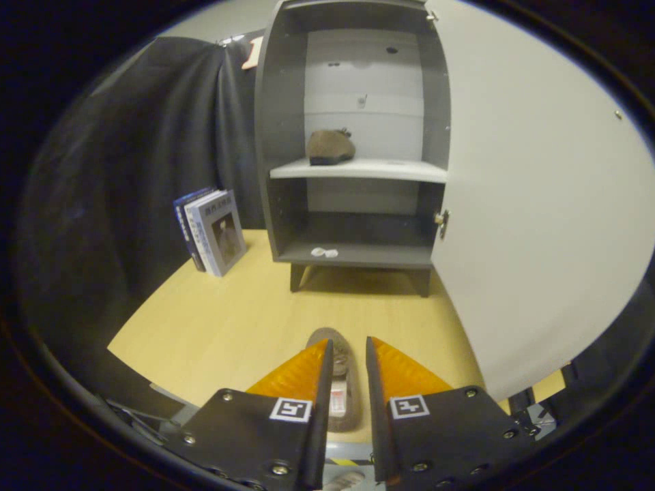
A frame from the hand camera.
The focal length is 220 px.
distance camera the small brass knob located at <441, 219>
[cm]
37.7 cm
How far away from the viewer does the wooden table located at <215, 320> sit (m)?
0.471 m
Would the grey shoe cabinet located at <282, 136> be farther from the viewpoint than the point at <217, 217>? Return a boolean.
false
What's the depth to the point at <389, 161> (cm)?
50.2 cm
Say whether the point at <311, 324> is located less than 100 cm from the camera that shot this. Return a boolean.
true
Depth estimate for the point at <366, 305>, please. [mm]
510 mm
